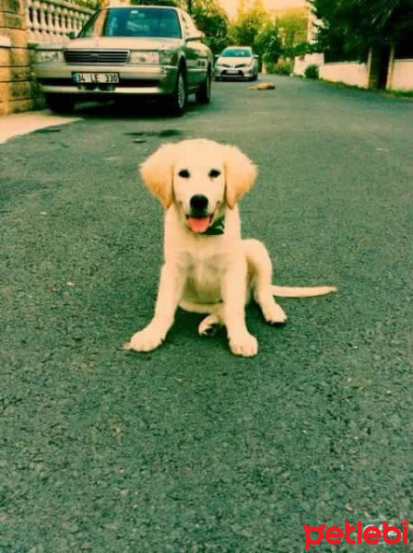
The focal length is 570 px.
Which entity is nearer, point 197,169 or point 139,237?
point 197,169

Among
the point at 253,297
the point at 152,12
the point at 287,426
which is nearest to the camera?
the point at 287,426

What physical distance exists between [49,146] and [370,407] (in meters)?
6.57

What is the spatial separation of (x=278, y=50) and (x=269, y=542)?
266ft

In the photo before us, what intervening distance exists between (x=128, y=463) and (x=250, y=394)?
1.99ft

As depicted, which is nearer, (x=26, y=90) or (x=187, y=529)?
(x=187, y=529)

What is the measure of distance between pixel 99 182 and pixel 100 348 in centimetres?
356

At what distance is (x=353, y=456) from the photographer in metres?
1.93

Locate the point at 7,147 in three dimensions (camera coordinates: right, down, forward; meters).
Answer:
(-2.60, -1.68, 7.49)

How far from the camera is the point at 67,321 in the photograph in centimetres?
295

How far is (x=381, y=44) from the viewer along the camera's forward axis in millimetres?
24156

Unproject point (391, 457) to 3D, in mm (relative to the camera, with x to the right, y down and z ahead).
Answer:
(621, 609, 1928)

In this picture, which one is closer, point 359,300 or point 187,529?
point 187,529

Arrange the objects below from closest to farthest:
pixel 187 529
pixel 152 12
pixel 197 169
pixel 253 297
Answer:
pixel 187 529 → pixel 197 169 → pixel 253 297 → pixel 152 12

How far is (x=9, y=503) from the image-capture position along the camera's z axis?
1.71 m

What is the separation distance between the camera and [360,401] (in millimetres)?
2260

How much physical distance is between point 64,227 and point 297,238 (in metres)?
1.82

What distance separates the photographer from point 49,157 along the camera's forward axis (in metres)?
7.07

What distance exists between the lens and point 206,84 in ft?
46.2

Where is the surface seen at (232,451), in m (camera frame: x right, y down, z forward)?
(0.09, 0.60, 1.96)

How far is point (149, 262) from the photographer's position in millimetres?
3777

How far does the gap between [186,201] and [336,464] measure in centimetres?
126

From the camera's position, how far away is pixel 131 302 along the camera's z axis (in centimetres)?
316
